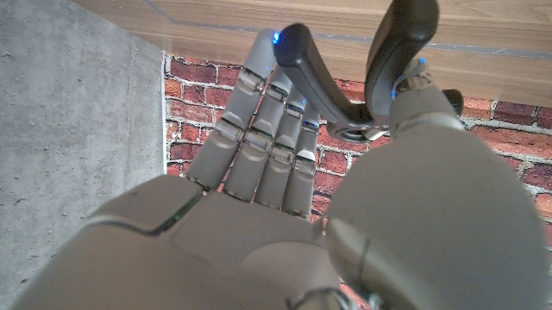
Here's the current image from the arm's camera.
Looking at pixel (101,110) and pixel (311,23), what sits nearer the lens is pixel (311,23).
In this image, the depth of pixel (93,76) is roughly 47.8 cm.
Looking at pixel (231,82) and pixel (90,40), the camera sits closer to pixel (90,40).
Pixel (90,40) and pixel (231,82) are 36.8 cm apart.
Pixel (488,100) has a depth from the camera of 50.8 cm.
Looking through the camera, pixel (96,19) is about 45.9 cm away.
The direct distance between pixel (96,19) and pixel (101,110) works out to 20.0 cm.
